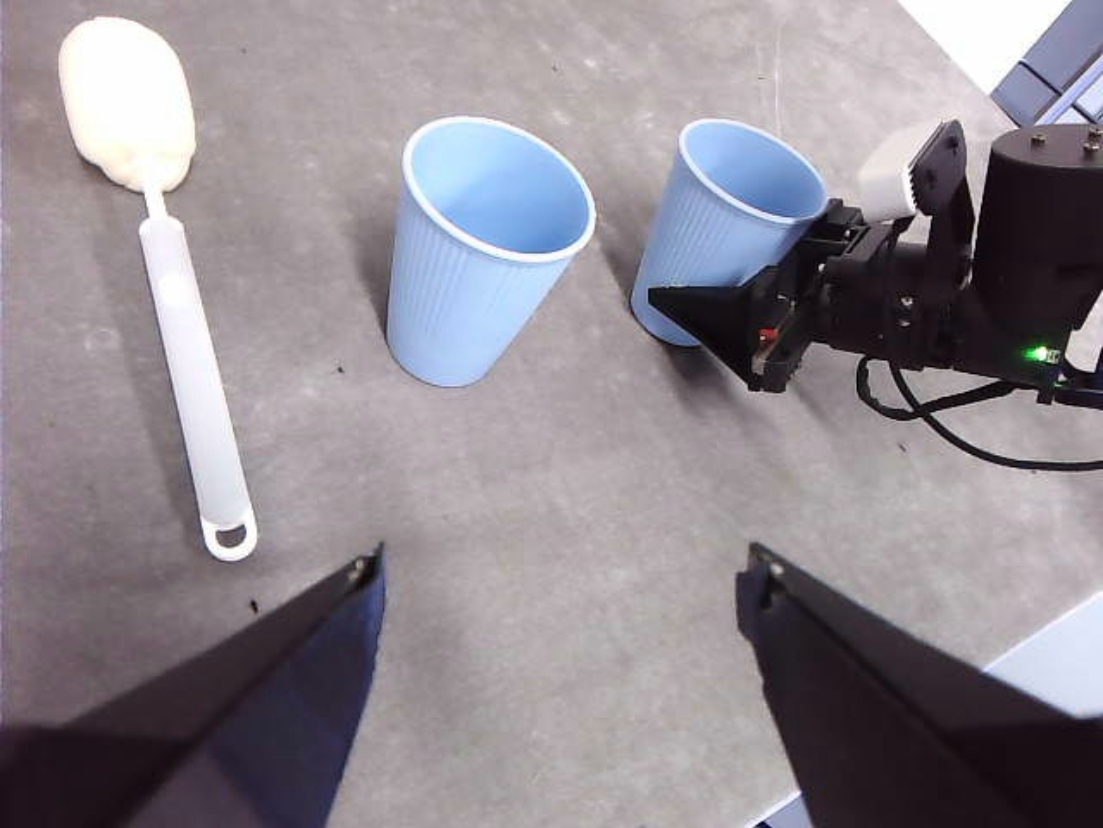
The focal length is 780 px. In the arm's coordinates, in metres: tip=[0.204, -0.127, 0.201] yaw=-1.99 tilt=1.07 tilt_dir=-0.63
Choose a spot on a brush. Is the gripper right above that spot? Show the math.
Brush: pixel (174, 330)
Spot straight below the gripper: (369, 815)
Gap right in the picture ≈ -0.113 m
Gap up in the picture ≈ 0.173 m
Picture right, in the arm's axes = (cos(yaw), sin(yaw)) = (cos(-1.99), sin(-1.99)) = (-0.407, -0.913)
Picture up, in the arm's axes = (-sin(yaw), cos(yaw)) = (0.913, -0.407)
Move = gap right * picture right + gap up * picture up = -0.113 * (-0.407, -0.913) + 0.173 * (0.913, -0.407) = (0.204, 0.033) m
Goal = tip + move = (0.204, -0.127) + (0.204, 0.033) = (0.408, -0.094) m
Distance to move = sqrt(0.204^2 + 0.033^2) = 0.207 m
Lined up (within 0.02 m)? 0.207 >= 0.02, so no
